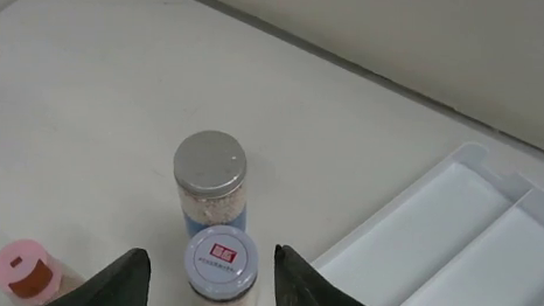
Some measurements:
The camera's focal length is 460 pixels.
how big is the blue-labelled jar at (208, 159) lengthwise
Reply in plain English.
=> It comes to about 3.1 inches.
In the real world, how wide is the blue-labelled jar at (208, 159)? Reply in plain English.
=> About 2.0 inches across.
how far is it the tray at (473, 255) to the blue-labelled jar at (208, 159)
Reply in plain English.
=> Straight line: 11.7 inches.
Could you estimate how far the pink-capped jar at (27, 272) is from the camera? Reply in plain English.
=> Estimated at 14.2 inches.
